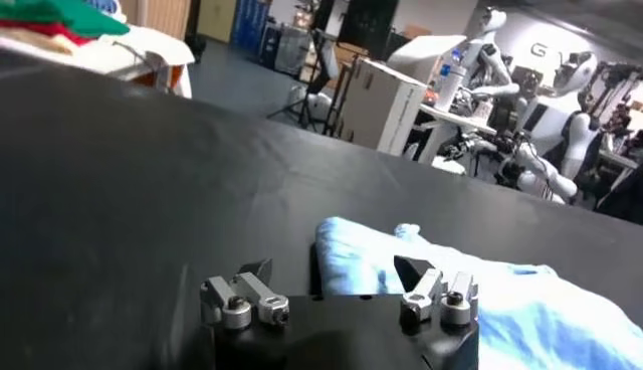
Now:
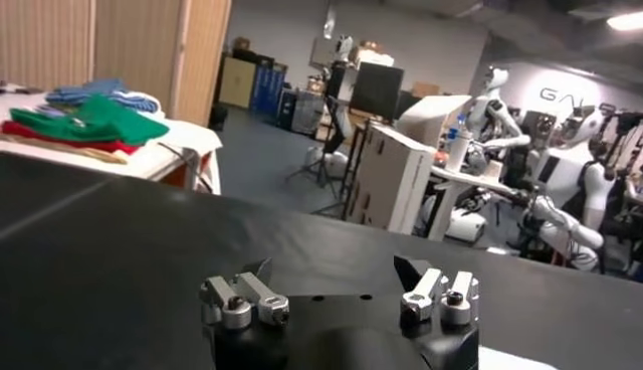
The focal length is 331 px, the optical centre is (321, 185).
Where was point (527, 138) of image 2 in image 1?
[517, 86]
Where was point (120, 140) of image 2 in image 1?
[61, 23]
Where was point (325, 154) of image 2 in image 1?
[308, 94]
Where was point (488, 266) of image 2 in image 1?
[479, 194]
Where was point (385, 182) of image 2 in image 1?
[371, 118]
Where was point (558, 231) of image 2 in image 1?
[536, 179]
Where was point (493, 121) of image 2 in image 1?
[485, 67]
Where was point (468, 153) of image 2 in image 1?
[456, 99]
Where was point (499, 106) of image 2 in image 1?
[493, 51]
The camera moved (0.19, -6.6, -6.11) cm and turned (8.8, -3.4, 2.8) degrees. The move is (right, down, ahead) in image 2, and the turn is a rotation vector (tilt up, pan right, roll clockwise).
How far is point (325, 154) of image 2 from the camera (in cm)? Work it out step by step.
In image 1: (308, 94)
Lens distortion: small
With the camera's turn undone = (308, 94) rotated by (-8.8, 3.4, -2.8) degrees = (325, 147)
Shift in y = 147 - 154 = -7 px, too small to triangulate
Depth by eye ≈ 363.7 cm
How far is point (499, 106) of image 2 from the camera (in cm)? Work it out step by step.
In image 1: (493, 51)
Lens distortion: small
With the camera's turn undone = (493, 51) rotated by (-8.8, 3.4, -2.8) degrees = (504, 96)
Shift in y = 96 - 106 = -10 px
Pixels from centre = 96 - 185 = -89 px
Depth = (focal length × move down - pixels from centre × move ahead) / shift = (331 × (-6.6) - (-89) × (-6.11)) / (-10) = (-2184.6 - 543.79) / (-10) = -2728.39 / (-10) = 272.8 cm
